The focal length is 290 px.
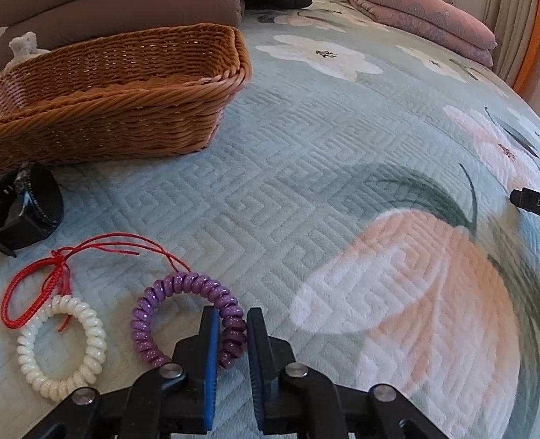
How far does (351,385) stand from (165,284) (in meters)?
0.102

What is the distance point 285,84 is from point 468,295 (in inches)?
10.48

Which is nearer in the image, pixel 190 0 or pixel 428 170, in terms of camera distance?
pixel 428 170

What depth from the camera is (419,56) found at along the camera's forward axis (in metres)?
0.569

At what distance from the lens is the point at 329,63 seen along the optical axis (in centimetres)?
36.7

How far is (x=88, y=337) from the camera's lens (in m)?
0.107

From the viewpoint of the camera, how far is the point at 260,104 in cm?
25.7

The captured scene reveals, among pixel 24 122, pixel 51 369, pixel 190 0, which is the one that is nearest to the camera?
pixel 51 369

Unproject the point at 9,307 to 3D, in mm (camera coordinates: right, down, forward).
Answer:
(-149, 49, 108)

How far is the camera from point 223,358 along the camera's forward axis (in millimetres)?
111

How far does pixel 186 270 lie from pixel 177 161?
0.088 metres

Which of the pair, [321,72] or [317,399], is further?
[321,72]

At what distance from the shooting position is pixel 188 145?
7.46 inches

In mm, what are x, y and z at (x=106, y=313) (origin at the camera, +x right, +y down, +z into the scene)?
(-81, 46, 121)

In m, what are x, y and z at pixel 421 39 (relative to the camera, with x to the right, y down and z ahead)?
(0.589, -0.678, 0.811)

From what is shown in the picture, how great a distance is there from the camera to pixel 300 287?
0.473ft

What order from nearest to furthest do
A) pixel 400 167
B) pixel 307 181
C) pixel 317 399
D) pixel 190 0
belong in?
pixel 317 399, pixel 307 181, pixel 400 167, pixel 190 0

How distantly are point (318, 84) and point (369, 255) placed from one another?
9.00 inches

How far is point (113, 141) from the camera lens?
16.7 cm

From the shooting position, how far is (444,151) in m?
0.258

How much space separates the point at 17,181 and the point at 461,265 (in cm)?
28.8

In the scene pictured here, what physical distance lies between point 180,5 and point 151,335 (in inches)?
21.83

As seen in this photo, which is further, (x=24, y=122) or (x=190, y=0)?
(x=190, y=0)
